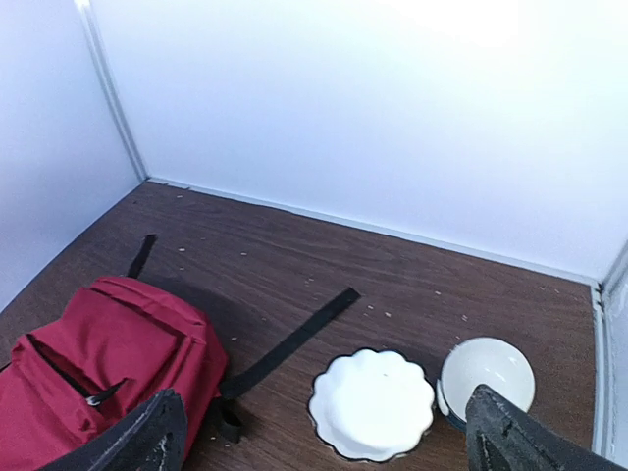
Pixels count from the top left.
**Where along the depth axis is the spot at pixel (117, 109), counting from the camera, in cm? Roughly is fine. Use a full sentence.**
The range from the camera to the spot at pixel (117, 109) is 78 cm.

**how far is it the spot at pixel (64, 431) to the spot at pixel (284, 135)
I need it in cm. Roughly is fine. Use a full sentence.**
The spot at pixel (284, 135) lies at a distance from the spot at pixel (64, 431) of about 58 cm.

**Depth of the spot at pixel (119, 124) from the viewer, in cm? Roughly is fine. Use a full sentence.**
The distance between the lens and the spot at pixel (119, 124) is 81 cm.

**Let me know the depth of the spot at pixel (61, 66). I need it in cm. Roughly is fine. Use a full sentence.**
The range from the camera to the spot at pixel (61, 66) is 59 cm.

**please estimate depth for the spot at pixel (267, 343)
I need it in cm. Roughly is fine. Use a full sentence.**
The spot at pixel (267, 343) is at a depth of 45 cm.

**Could you estimate how far the spot at pixel (284, 135) is from the camera, in cm? Roughly is fine. Use a full sentence.**
In this image, the depth of the spot at pixel (284, 135) is roughly 60 cm.

